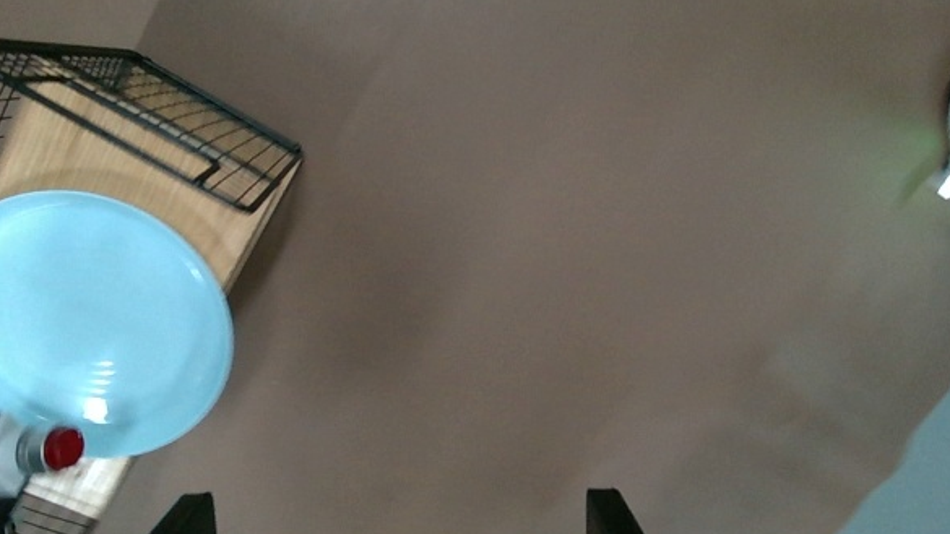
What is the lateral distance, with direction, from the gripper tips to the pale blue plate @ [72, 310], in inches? 9.0 left
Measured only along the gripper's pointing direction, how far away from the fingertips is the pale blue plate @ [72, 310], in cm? 24.7
